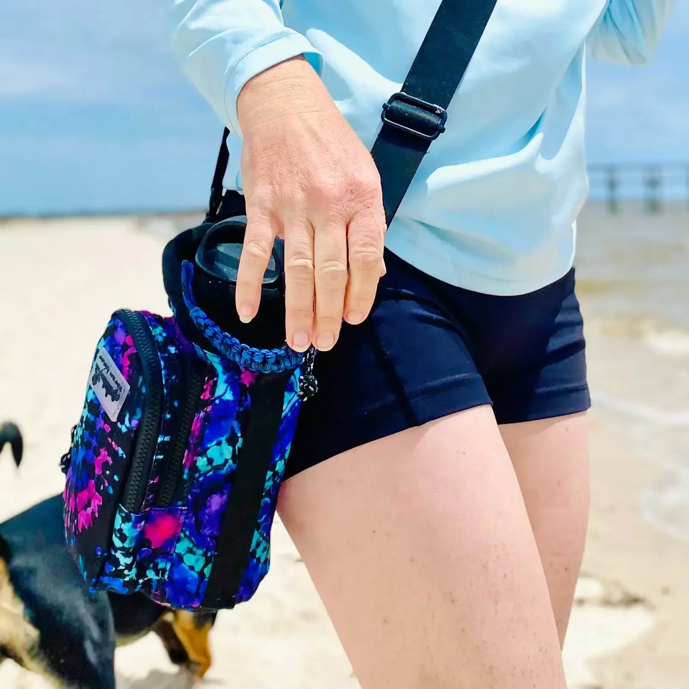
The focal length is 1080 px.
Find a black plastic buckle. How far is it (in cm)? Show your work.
Pixel: (415, 115)
Edges: (383, 105), (444, 125)
Apparent span = sqrt((444 - 383)^2 + (125 - 105)^2) = 64 px
True span: about 4.6 cm
Distance = focal length * true span / apparent span = 1080 * 4.6 / 64 = 77.6 cm
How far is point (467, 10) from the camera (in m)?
0.776
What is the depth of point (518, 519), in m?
0.773
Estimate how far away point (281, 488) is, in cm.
83.7
